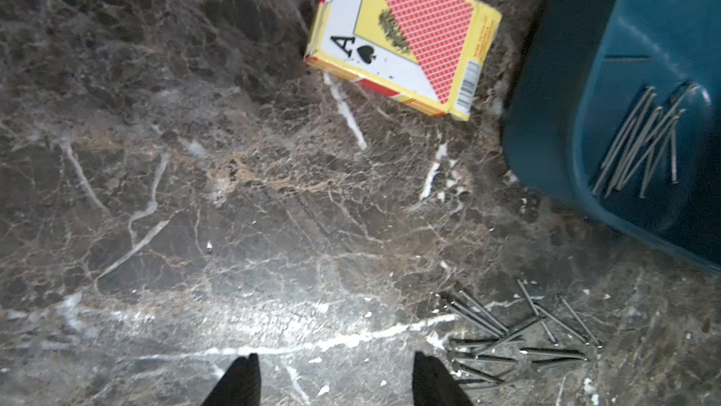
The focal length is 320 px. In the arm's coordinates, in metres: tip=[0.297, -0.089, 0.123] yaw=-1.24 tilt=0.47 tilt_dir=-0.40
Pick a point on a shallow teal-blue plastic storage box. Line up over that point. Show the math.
Shallow teal-blue plastic storage box: at (681, 5)
Going straight down, the gripper lands at: (282, 254)
Gap right in the image ≈ 0.293 m
Gap up in the image ≈ 0.157 m
Image right, in the arm's axes = (cos(yaw), sin(yaw)) = (cos(-1.24), sin(-1.24)) = (0.325, -0.946)
Image up, in the arm's axes = (-sin(yaw), cos(yaw)) = (0.946, 0.325)
Move = gap right × image right + gap up × image up = 0.293 × (0.325, -0.946) + 0.157 × (0.946, 0.325) = (0.244, -0.226) m
New position = tip + move = (0.297, -0.089) + (0.244, -0.226) = (0.541, -0.315) m
Distance to move = √(0.244² + (-0.226)²) = 0.333 m
Lined up to begin with (within 0.02 m)? 0.333 ≥ 0.02, so no
